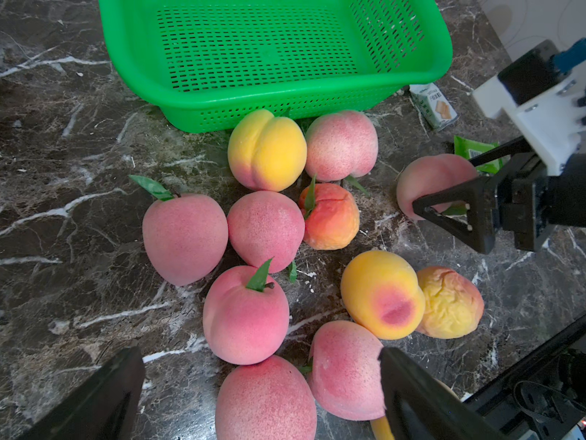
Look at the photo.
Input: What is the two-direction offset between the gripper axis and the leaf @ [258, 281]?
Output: It's 0.1 centimetres left and 5.1 centimetres down in the gripper's frame.
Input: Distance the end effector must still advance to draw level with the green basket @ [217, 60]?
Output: Around 31.6 centimetres to go.
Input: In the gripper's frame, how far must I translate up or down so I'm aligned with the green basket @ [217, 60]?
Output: You'd move 11.6 centimetres up.
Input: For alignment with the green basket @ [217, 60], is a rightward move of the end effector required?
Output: No.
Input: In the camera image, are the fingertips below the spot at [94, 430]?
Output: No.
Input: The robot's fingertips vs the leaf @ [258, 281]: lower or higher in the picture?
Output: The robot's fingertips are lower in the picture.
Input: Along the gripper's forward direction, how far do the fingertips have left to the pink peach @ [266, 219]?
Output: Approx. 13.5 centimetres.
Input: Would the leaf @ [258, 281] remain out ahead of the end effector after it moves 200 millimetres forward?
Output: No.
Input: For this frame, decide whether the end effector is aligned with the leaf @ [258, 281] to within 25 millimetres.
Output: No.
